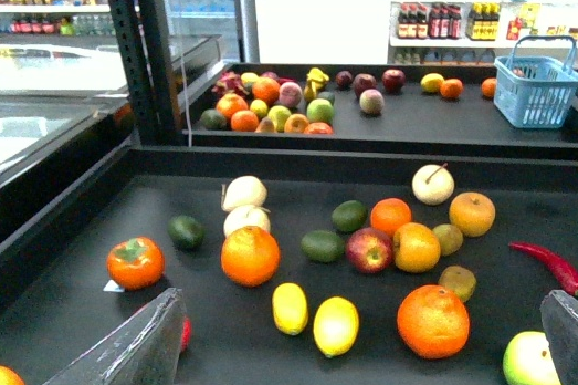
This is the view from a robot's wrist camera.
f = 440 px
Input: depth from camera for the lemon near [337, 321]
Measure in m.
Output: Roughly 0.617 m
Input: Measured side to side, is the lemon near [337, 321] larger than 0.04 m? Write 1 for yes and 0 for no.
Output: 1
